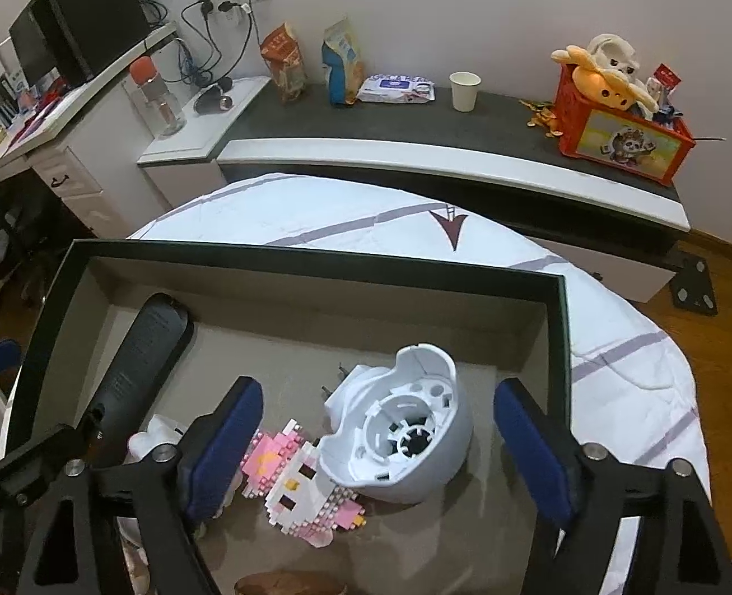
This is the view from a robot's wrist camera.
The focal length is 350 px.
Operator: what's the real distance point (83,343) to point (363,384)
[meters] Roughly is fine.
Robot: approx. 0.21 m
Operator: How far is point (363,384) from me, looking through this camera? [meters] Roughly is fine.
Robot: approx. 0.13 m
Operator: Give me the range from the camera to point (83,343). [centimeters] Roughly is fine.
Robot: approx. 18 cm
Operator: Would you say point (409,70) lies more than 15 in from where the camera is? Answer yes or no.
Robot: yes
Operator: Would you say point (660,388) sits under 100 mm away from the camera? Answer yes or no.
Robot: no
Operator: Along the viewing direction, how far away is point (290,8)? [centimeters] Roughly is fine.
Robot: approx. 68 cm
